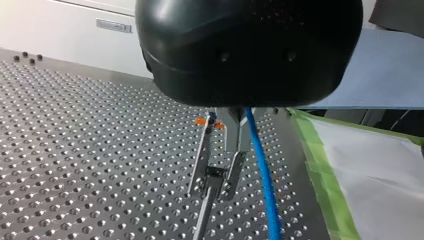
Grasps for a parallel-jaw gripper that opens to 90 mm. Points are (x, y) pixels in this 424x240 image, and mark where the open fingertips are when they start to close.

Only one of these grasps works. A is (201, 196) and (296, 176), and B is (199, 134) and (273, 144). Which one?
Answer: A

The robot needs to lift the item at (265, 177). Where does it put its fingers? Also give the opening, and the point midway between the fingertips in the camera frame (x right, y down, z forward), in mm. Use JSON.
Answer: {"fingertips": [[247, 159], [262, 215]], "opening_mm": 46, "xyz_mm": [21, 29, 164]}

